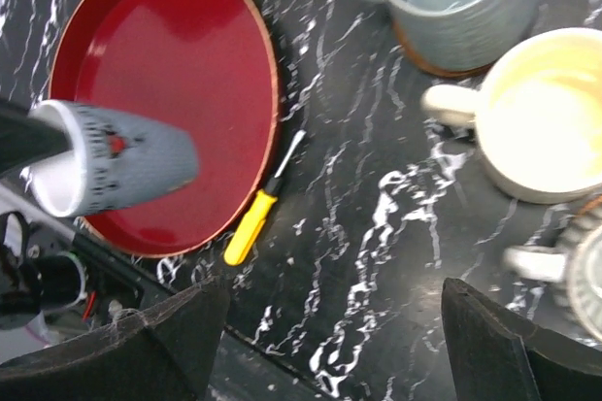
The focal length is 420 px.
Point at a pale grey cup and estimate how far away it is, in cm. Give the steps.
Location: (130, 160)
Edges: (114, 111), (114, 209)
Size in the image = 209 − 111 = 98 px
True size ≈ 6.0 cm
Depth = focal length × true size ÷ size in the image = 420 × 6.0 ÷ 98 = 25.7 cm
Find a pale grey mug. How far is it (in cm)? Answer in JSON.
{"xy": [459, 33], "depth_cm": 26.8}
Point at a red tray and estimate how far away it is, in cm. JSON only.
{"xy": [165, 60], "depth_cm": 44.2}
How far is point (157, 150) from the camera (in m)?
0.276
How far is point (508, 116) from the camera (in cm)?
27.2
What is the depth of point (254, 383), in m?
0.435
